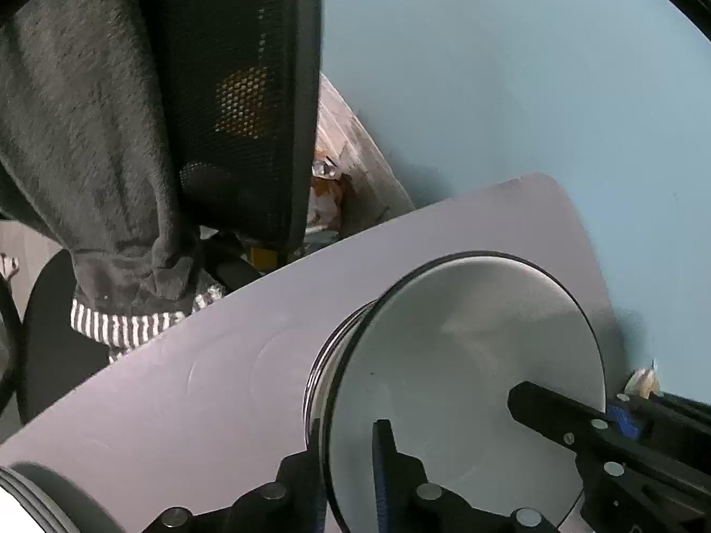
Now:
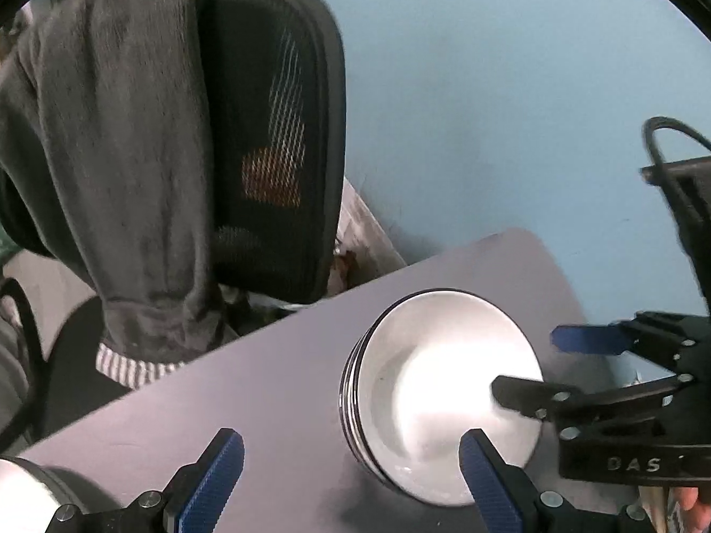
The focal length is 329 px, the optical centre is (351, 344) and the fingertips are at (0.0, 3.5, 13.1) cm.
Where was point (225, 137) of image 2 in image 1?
[173, 64]
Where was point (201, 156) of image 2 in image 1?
[144, 91]
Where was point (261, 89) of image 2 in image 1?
[212, 3]
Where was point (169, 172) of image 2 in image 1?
[111, 115]
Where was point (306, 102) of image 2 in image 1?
[270, 19]
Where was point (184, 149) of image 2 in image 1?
[123, 87]
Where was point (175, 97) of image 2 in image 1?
[103, 32]
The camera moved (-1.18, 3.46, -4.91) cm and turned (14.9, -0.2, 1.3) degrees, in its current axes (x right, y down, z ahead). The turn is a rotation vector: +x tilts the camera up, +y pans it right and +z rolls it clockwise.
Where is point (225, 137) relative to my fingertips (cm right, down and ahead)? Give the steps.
Same point in image 1: (173, 64)
Lens distortion: too large to triangulate
Depth by eye ≈ 21.3 cm
Right of the camera ≈ -10.2 cm
Down from the camera ≈ -16.8 cm
Offset = (right, down, depth) - fingertips = (-10.2, -16.8, 21.3) - (0.0, 3.5, 13.1) = (-10.2, -20.3, 8.2) cm
Would the fingertips close on that exact spot? no
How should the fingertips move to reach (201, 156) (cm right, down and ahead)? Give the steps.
Same point in image 1: (144, 91)
Lens distortion: too large to triangulate
Depth by eye ≈ 21.6 cm
Right of the camera ≈ -12.2 cm
Down from the camera ≈ -15.3 cm
Offset = (right, down, depth) - fingertips = (-12.2, -15.3, 21.6) - (0.0, 3.5, 13.1) = (-12.2, -18.8, 8.5) cm
Would the fingertips close on that exact spot? no
